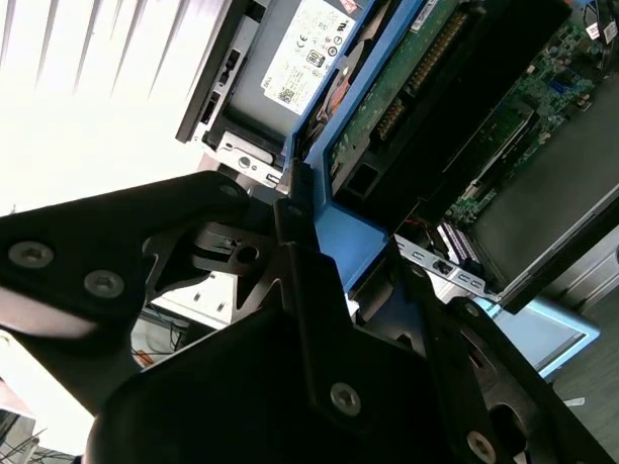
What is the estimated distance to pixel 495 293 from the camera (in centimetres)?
39.8

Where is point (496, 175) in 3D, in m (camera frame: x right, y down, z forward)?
(0.226, -0.069, 0.485)

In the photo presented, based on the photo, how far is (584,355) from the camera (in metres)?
1.864

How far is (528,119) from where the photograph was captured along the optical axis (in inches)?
15.12

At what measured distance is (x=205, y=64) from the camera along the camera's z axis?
28.2 cm

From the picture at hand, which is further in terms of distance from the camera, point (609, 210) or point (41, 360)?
point (609, 210)

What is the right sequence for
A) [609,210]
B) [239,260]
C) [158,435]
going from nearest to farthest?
[158,435] < [239,260] < [609,210]

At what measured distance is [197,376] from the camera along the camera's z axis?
2.49 inches

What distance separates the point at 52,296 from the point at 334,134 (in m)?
0.114

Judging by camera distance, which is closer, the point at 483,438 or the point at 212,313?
the point at 483,438

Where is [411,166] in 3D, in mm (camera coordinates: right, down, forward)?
(30, -20, 119)

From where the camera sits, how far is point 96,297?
0.219ft

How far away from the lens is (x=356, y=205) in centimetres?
12.7

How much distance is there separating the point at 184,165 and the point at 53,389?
46.7 centimetres

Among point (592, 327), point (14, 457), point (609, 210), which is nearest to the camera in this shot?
point (609, 210)

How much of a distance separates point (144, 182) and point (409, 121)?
18.58 inches

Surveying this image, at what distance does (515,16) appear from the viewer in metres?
0.098

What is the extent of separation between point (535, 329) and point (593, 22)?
42.2 cm

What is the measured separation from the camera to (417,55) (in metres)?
0.115

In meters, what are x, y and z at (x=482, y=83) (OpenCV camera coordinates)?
(0.046, -0.039, 0.106)

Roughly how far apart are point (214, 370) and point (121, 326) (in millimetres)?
18

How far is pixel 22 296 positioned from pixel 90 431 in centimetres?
2.4

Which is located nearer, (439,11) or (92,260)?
(92,260)
